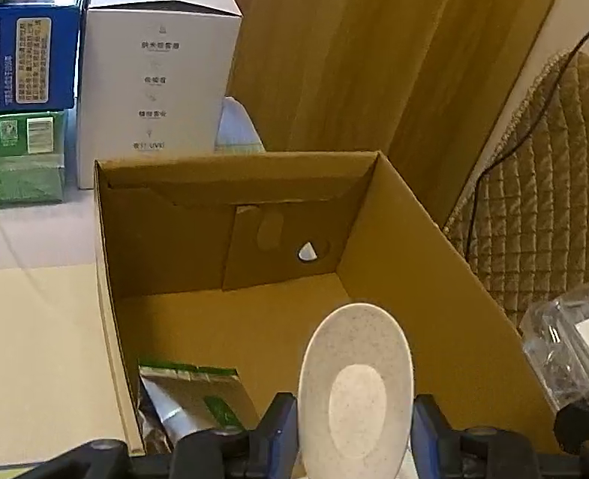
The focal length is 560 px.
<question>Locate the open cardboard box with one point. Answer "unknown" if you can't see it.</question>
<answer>(189, 258)</answer>
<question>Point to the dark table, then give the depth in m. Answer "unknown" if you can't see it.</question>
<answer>unknown</answer>
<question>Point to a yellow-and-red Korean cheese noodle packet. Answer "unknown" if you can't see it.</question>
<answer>unknown</answer>
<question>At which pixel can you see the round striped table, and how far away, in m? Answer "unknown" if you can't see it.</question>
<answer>unknown</answer>
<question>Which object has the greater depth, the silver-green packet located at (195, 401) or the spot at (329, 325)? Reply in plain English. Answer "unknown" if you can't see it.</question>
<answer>The silver-green packet located at (195, 401) sits farther back.</answer>
